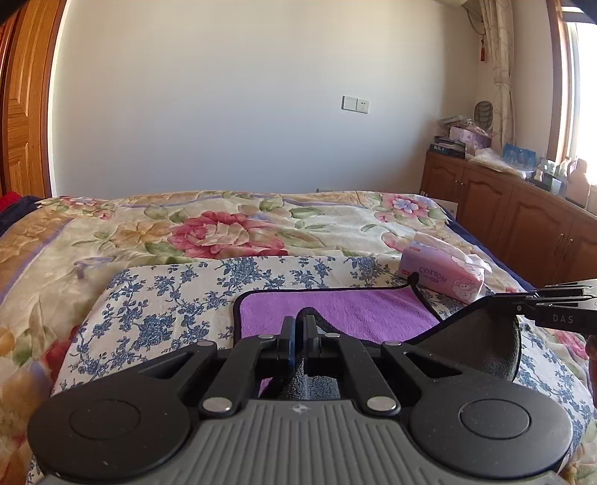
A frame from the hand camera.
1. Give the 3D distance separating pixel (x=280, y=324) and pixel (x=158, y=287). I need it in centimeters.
Roughly 20.0 centimeters in a straight line.
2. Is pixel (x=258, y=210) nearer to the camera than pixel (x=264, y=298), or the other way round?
Pixel (x=264, y=298) is closest.
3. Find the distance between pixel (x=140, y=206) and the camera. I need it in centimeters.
I'd say 71.5 centimeters.
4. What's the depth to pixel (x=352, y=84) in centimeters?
Close to 142.0 centimeters.
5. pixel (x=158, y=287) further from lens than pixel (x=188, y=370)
yes
